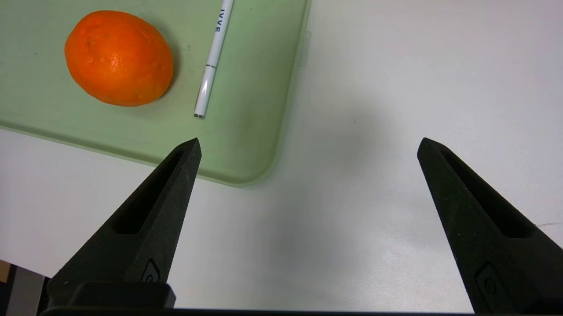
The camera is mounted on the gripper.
Operator: what's the real distance the point at (1,99) to the point at (145,187)
Robot: 36.0 cm
Operator: what's the real distance the point at (324,141) to the point at (16,289)
Robot: 52.0 cm
Operator: what's the real distance the point at (182,141) to the point at (113,98)
Robot: 6.5 cm
Operator: I'd like the distance from the camera to the point at (182,141).
Robot: 26.3 cm
